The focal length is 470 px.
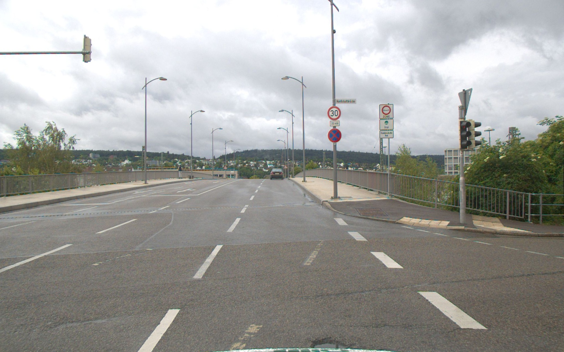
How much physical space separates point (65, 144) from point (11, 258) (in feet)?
135

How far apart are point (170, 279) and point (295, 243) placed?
152 inches

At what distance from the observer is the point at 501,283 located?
6786 millimetres

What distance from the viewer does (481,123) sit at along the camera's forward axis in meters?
14.3

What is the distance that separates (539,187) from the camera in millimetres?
17805

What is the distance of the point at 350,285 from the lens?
21.5 ft

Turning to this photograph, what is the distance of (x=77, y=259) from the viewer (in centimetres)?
835

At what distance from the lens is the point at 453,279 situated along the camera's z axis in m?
6.99

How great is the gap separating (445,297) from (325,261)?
264 cm

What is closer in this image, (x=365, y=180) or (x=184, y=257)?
(x=184, y=257)

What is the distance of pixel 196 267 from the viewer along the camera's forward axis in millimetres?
7631

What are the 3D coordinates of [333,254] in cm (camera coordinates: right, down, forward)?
(88, 146, 895)

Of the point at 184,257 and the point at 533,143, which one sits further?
the point at 533,143

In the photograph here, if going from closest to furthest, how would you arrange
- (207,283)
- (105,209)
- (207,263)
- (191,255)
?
(207,283)
(207,263)
(191,255)
(105,209)

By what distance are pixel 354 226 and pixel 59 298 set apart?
8794mm

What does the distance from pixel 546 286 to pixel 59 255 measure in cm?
801

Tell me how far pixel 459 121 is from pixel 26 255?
464 inches

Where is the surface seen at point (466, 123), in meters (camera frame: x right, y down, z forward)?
(5.44, -1.44, 14.31)

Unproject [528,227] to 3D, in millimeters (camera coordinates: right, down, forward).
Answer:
(7325, 1581, 14353)

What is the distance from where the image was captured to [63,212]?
1750 cm

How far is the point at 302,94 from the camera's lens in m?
40.5

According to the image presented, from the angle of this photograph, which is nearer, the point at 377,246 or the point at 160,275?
the point at 160,275

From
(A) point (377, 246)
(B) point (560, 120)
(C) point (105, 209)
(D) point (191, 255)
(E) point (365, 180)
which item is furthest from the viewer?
(E) point (365, 180)
